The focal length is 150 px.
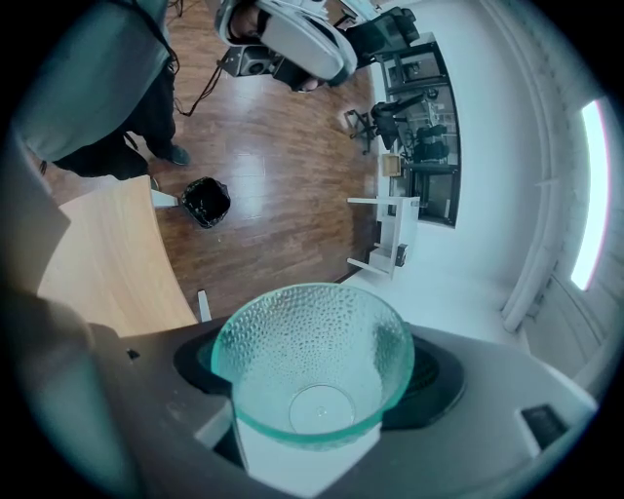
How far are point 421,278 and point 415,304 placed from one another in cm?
71.7

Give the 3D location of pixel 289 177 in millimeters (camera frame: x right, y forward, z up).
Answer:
(-214, 1337, 664)

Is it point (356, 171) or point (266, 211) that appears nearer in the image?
point (266, 211)

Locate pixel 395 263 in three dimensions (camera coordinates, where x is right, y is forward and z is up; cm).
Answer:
(100.7, 163.6, -19.9)

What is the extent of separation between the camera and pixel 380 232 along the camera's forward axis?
2730 millimetres

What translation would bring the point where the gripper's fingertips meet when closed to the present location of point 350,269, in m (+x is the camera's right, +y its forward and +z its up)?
(0.654, 2.287, -0.319)

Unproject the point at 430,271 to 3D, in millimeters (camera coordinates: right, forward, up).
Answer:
(2058, 2145, -422)

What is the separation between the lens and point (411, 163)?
7.315ft

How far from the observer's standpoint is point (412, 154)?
218.9cm

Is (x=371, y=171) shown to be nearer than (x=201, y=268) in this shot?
No

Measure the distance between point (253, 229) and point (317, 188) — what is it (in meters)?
0.83

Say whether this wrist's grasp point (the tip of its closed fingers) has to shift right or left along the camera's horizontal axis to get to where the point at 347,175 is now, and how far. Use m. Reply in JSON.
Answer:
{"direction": "right", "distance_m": 0.494}

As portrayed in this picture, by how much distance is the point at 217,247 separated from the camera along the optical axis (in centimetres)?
107.3

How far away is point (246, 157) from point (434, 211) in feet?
9.69

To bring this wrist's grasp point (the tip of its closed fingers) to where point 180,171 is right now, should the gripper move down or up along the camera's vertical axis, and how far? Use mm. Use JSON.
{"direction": "up", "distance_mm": 585}

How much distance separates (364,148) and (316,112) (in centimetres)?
99.8

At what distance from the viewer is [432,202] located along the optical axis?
2177mm

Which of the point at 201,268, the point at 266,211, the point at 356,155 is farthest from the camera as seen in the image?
the point at 356,155

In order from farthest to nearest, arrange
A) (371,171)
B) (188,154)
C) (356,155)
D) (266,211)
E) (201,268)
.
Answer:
1. (371,171)
2. (356,155)
3. (266,211)
4. (201,268)
5. (188,154)

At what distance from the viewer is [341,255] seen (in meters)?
2.15

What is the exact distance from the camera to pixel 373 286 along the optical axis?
2.02 metres

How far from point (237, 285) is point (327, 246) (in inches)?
45.02

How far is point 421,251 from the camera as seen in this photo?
2245mm

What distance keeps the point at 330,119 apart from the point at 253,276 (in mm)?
1977

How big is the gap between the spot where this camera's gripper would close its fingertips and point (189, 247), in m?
1.22

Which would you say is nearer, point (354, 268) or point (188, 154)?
point (188, 154)

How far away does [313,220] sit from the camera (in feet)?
5.42
